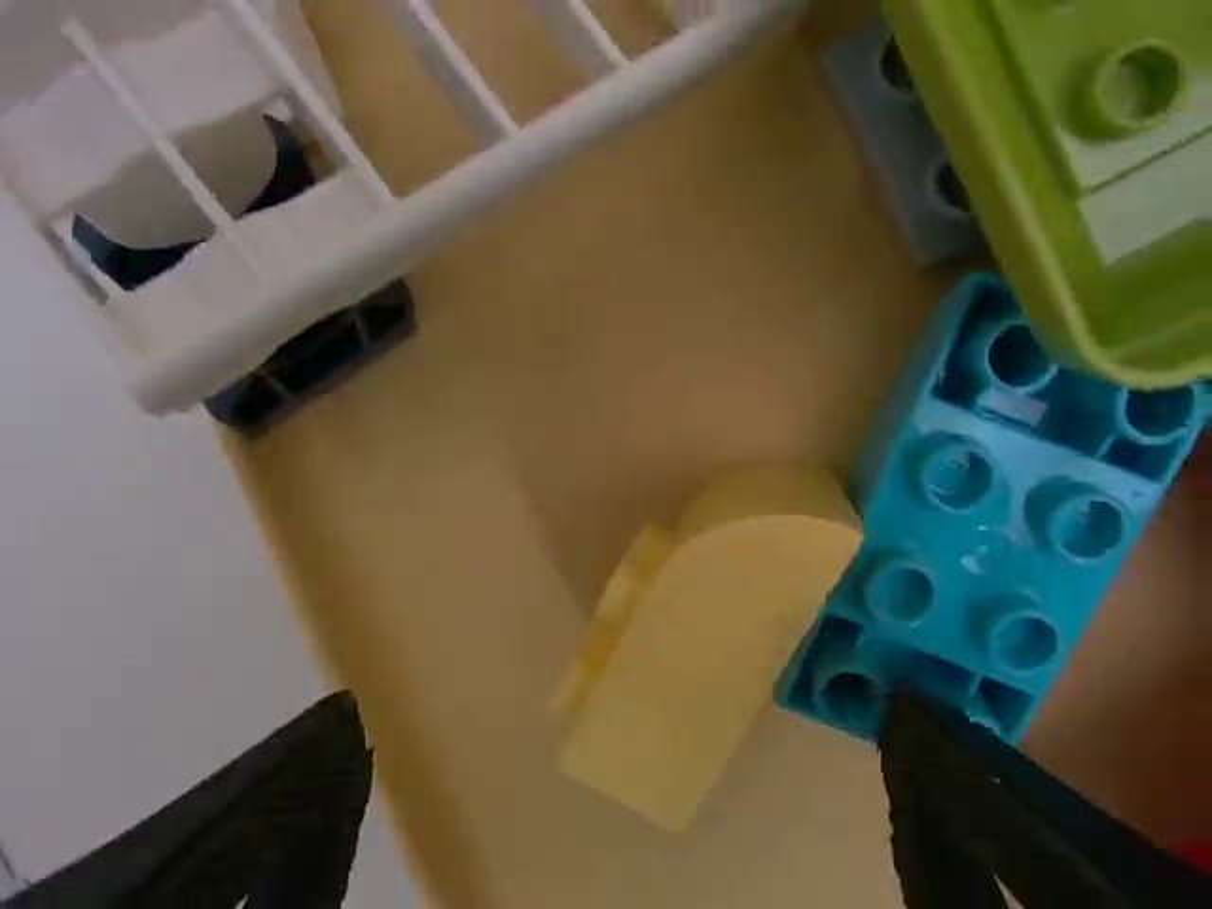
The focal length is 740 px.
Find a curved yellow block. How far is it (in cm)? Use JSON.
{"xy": [705, 654], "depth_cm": 9.7}
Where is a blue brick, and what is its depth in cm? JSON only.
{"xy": [1002, 514], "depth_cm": 9.7}
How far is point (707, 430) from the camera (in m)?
0.12
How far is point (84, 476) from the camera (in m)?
0.15
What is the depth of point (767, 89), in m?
0.11
